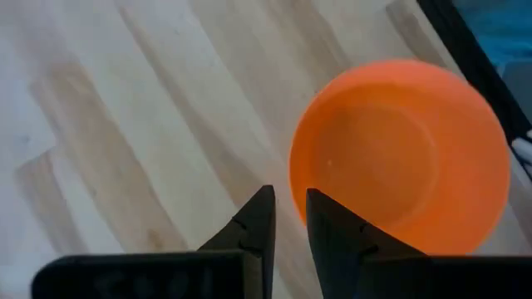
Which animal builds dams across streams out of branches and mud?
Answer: Beavers build dams across streams using branches and mud.
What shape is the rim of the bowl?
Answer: The bowl's rim is round.
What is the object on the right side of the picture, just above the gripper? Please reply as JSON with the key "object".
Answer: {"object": "orange bowl"}
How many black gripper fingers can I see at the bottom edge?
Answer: Two fingers
What is the depth gap between the gripper fingertips and the orange mini bowl at x=399, y=158, along the approach direction only? Roughly is fine.
Answer: roughly 7cm
Do you need to move left to be aligned with the orange mini bowl at x=399, y=158?
Answer: no
